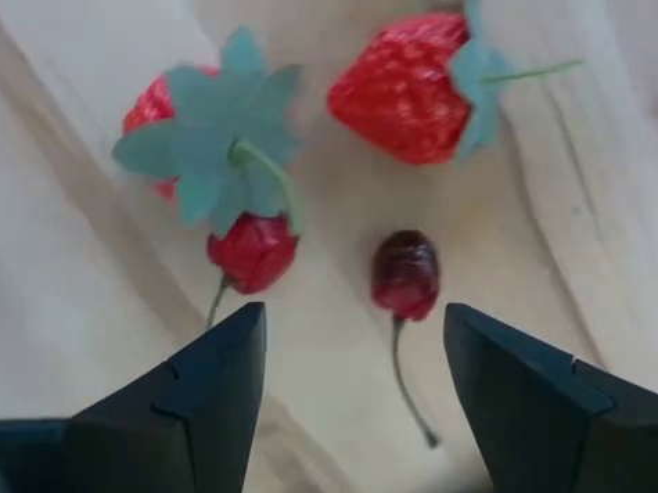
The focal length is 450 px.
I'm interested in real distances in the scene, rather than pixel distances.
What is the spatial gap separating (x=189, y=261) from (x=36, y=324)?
5.4 cm

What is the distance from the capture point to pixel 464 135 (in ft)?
0.301

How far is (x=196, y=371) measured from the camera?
69mm

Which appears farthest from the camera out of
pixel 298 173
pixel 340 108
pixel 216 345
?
pixel 298 173

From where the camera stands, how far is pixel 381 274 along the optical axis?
117 mm

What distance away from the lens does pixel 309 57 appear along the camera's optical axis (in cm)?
11.4

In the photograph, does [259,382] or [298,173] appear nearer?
[259,382]

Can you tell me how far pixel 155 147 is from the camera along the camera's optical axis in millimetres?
91

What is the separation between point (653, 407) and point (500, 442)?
2.9 centimetres

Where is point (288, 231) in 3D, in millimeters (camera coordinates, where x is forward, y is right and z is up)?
(120, -11, 4)

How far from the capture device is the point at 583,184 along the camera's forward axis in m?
0.122

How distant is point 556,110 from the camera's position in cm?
11.6

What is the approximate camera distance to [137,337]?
139 millimetres

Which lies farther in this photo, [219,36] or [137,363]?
[137,363]

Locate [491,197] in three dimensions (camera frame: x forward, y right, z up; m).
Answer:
(0.123, 0.044, 0.013)

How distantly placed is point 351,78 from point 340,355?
0.081 meters

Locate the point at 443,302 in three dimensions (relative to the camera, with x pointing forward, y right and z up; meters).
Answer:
(0.133, 0.034, -0.016)

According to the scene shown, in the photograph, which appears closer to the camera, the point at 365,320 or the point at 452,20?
the point at 452,20

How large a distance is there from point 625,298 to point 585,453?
0.087 metres

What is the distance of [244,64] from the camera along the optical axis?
9.8 cm

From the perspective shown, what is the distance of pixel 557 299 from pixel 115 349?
0.135 meters

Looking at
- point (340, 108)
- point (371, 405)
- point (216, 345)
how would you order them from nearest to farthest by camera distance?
point (216, 345)
point (340, 108)
point (371, 405)

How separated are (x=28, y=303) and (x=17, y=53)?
0.072 meters
